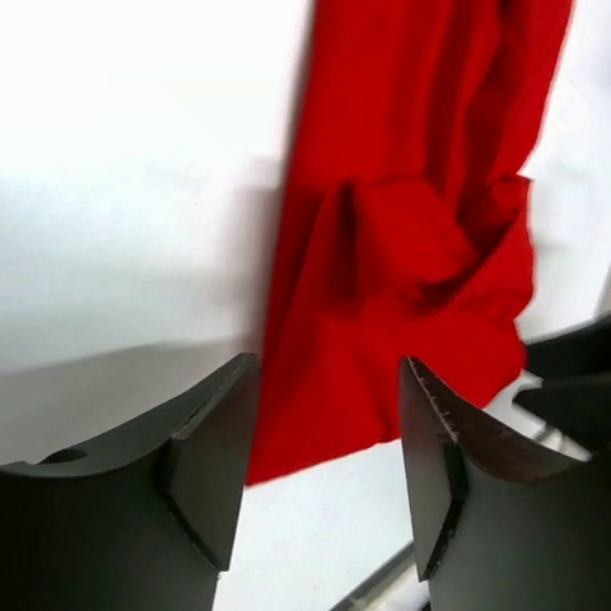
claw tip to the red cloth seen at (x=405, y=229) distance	8cm
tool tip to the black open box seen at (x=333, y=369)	No black open box visible
